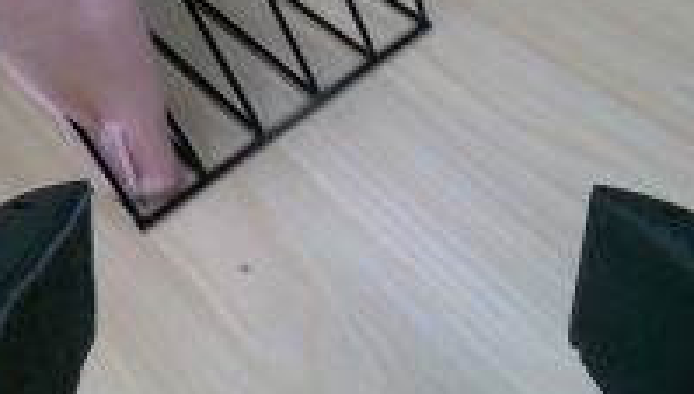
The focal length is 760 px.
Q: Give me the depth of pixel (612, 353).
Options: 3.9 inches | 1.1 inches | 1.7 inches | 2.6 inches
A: 3.9 inches
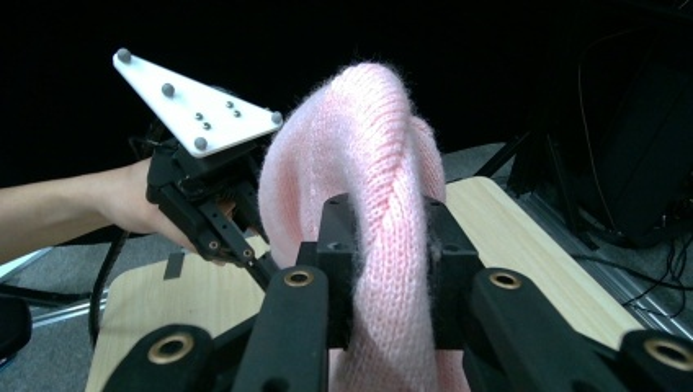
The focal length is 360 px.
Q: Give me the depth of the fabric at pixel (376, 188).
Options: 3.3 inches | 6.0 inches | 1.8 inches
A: 3.3 inches
